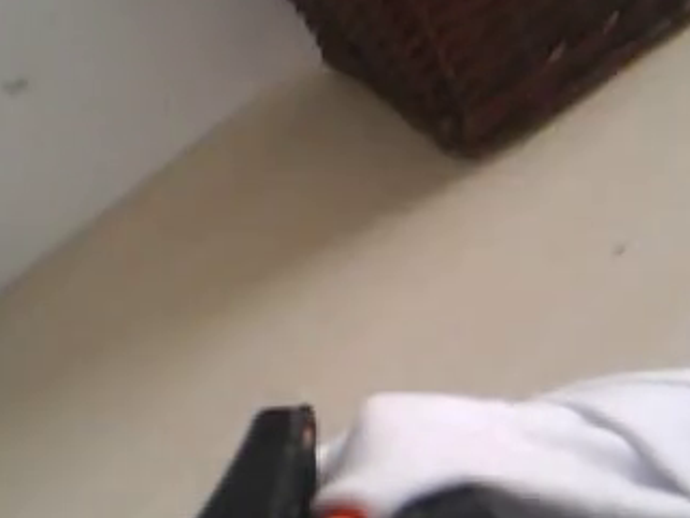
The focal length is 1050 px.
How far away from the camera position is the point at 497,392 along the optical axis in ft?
1.67

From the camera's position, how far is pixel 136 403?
24.32 inches

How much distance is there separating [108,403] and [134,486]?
76 mm

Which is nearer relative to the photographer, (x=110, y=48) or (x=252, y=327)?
(x=252, y=327)

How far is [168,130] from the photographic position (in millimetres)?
809

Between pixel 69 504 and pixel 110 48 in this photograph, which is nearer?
pixel 69 504

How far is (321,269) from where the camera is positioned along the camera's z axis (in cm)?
63.5

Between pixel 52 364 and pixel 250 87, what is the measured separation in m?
0.28

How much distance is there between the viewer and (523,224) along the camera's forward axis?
0.59m

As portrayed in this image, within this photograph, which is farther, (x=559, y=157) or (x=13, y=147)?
(x=13, y=147)

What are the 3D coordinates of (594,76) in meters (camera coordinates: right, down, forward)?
(0.154, -0.113, 0.650)

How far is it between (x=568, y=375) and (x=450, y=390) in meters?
0.06

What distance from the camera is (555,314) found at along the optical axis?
530 millimetres

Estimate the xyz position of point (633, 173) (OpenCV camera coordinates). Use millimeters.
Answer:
(158, -47, 582)

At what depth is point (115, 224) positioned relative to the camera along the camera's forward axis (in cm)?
77.9

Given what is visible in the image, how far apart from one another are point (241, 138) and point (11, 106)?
16.6 cm

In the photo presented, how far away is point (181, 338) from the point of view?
0.64m

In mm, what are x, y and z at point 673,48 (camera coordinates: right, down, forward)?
(202, -129, 648)

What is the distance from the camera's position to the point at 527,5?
61.9 centimetres

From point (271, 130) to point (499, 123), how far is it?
20.7 cm

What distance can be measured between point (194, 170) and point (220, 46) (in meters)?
0.10
